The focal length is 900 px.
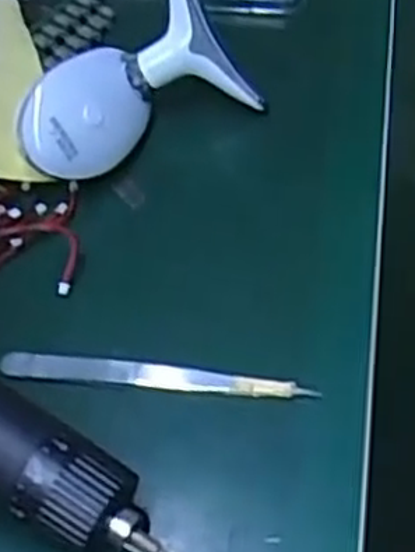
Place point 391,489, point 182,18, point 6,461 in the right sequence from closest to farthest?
point 6,461
point 182,18
point 391,489

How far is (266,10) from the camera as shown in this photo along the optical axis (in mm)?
504

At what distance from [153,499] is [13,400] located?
6.3 centimetres

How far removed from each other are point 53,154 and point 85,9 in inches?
5.46

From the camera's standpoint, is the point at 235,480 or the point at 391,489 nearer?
the point at 235,480

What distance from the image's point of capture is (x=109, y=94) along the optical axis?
42.5 cm

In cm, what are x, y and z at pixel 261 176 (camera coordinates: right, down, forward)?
(2.8, -5.1, 46.2)

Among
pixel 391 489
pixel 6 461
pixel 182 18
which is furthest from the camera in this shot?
pixel 391 489

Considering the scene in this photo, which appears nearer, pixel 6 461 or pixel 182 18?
pixel 6 461

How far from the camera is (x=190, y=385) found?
35.8 centimetres

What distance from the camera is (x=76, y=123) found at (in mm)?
405

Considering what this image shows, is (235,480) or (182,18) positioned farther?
(182,18)

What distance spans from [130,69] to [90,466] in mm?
208

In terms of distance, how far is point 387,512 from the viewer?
1.153 metres

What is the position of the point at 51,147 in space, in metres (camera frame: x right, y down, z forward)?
(-0.069, -0.057, 0.402)

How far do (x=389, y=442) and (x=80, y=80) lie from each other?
0.855 metres

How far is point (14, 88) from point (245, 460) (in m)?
0.218

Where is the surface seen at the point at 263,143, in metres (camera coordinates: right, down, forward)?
(0.029, -0.069, 0.467)

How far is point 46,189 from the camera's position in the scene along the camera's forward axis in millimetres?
429

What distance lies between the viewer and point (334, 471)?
33.8 centimetres

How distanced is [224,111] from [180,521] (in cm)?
21.3

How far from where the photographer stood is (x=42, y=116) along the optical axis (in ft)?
1.314

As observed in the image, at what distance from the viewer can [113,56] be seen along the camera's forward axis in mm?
435
